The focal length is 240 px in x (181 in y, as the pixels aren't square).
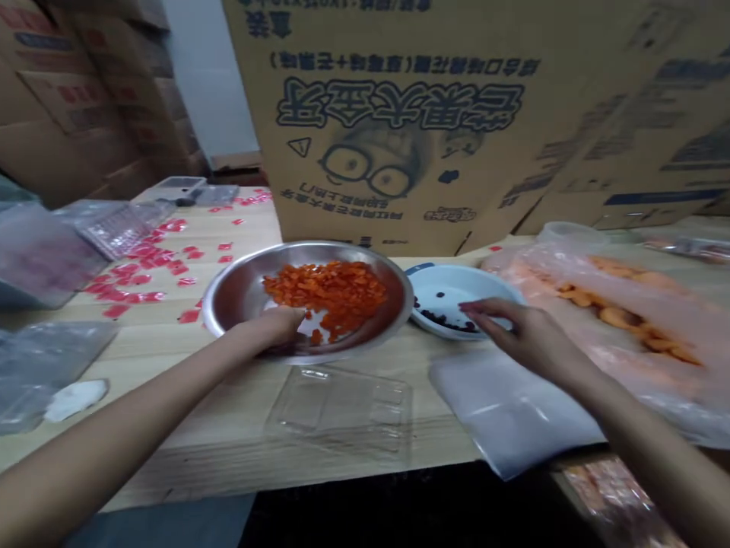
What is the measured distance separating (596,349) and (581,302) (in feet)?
0.760

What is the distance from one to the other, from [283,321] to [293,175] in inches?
14.23

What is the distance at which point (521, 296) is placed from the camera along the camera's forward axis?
1.668 ft

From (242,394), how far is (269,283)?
280 mm

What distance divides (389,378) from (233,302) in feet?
1.044

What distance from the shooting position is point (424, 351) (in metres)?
0.442

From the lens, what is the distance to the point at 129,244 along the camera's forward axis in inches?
24.62

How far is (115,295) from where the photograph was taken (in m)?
0.493

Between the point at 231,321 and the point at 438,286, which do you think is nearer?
the point at 231,321

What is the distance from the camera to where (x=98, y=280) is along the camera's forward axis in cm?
53.0

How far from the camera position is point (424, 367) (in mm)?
420

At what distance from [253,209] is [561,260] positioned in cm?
93.7

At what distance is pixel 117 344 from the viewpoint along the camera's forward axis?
1.327ft

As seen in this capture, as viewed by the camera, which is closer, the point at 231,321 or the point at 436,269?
the point at 231,321

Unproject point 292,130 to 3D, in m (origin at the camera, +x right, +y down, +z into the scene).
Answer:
(-0.118, -0.307, 0.382)

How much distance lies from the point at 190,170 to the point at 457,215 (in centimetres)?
190.7

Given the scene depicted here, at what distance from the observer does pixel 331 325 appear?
1.559 ft

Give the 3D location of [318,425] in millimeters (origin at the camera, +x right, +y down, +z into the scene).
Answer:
(-65, 281, 328)

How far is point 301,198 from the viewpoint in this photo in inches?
19.59

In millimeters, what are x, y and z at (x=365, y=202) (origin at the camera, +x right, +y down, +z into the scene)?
(-1, -202, 519)
